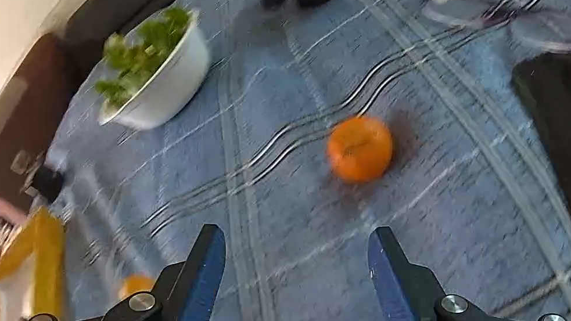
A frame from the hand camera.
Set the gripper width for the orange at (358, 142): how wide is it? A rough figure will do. ~3 centimetres.
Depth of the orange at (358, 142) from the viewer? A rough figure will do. ~18 centimetres.
